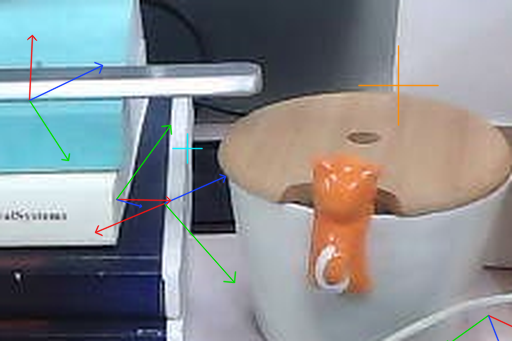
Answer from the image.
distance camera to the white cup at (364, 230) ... 0.337 metres
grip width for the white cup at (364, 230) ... 0.090 metres
